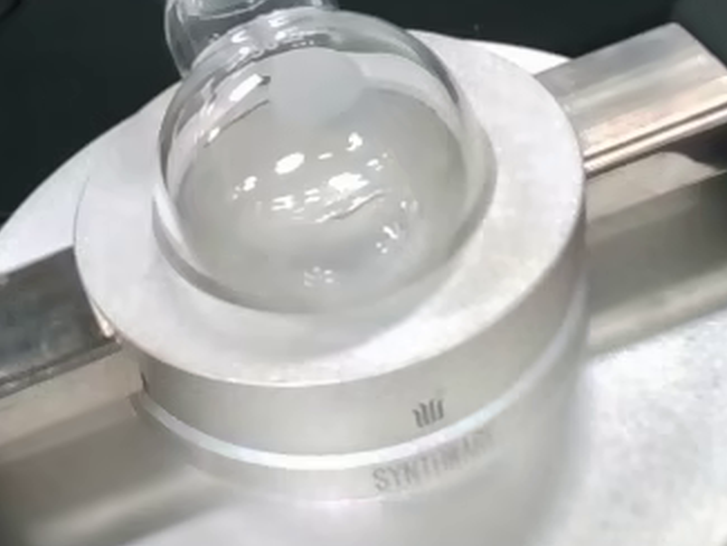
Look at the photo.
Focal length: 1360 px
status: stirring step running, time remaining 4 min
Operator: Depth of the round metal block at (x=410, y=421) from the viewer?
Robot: Around 0.196 metres
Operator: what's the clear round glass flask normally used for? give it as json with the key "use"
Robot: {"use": "holding, mixing or heating liquids in a lab"}
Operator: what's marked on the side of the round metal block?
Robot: a small logo and "synthware"
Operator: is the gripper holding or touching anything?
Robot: it's hard to say, since the metal bars at the left and right meet the sides of the round metal piece but could be its handles or the gripper's jaws.
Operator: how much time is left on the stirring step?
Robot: there are 4 min left on the stirring step.
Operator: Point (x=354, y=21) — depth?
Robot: Around 0.206 metres
